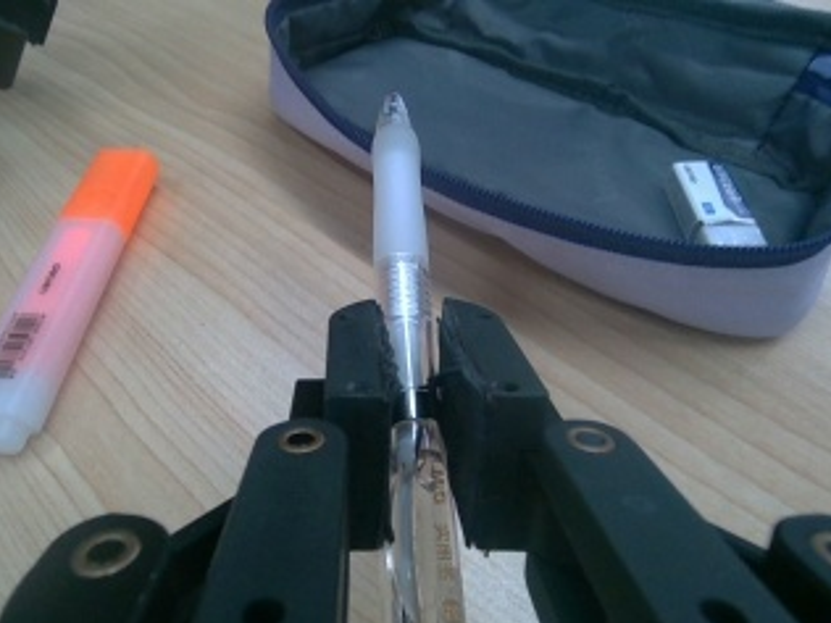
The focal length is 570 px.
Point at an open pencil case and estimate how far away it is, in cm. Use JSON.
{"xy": [595, 119], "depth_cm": 23.5}
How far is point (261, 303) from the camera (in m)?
0.191
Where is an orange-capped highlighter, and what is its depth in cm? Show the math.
Location: (56, 308)
Edge pixels: (22, 283), (90, 322)
Apparent span = √((90 - 22)² + (322 - 283)²) = 78 px
Physical span ≈ 2.5 cm
Depth = focal length · physical span / apparent span = 570 · 2.5 / 78 = 18.3 cm
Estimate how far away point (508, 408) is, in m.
0.073
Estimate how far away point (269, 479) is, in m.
0.064
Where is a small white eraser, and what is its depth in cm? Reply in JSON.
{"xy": [721, 201], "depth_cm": 18.8}
